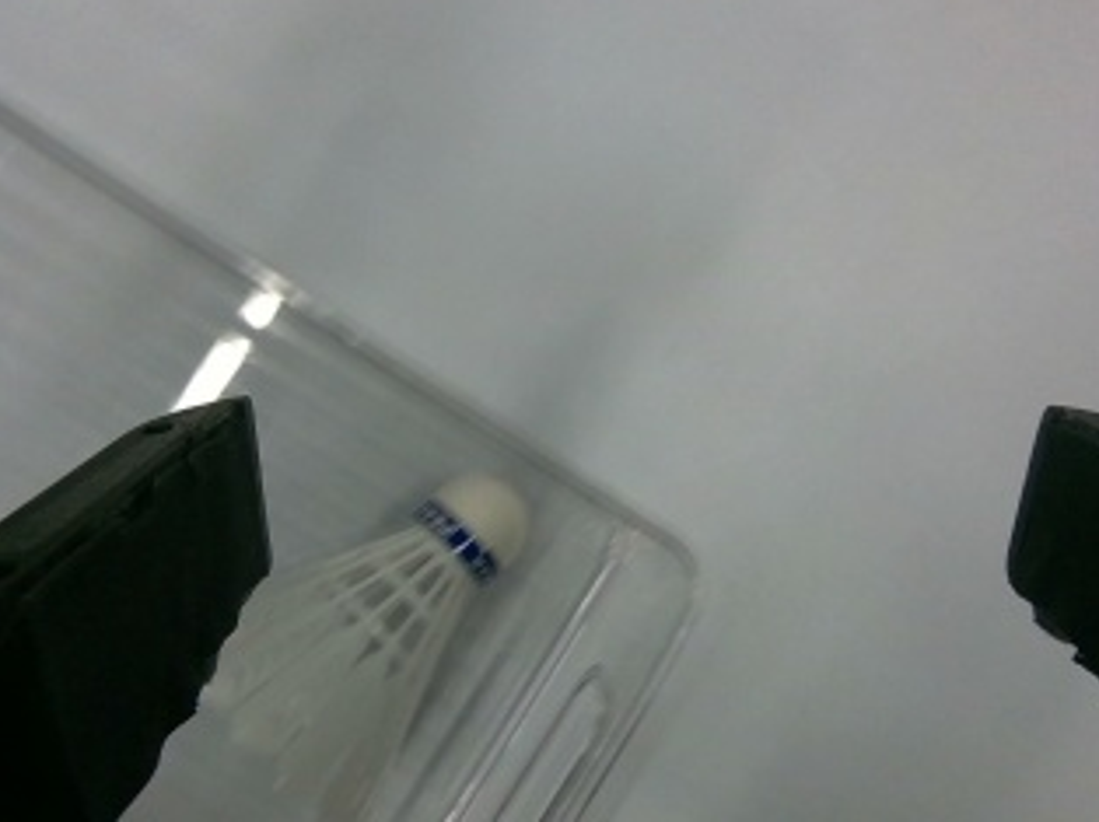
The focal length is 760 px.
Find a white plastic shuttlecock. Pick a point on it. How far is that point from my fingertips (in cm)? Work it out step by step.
Where the fingertips would meet: pixel (635, 416), depth ≈ 11.2 cm
White plastic shuttlecock: pixel (334, 652), depth ≈ 20.3 cm
Ahead = object depth − fingertip depth = 20.3 − 11.2 = 9.1 cm
Right of the fingertips ≈ -7.2 cm
Down from the fingertips ≈ 6.5 cm
Straight-line distance = √(ahead² + right² + down²) = √(9.1² + (-7.2)² + 6.5²) = 13.3 cm
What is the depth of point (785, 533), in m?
0.216
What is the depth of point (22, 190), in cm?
20.4
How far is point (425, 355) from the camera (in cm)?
21.1
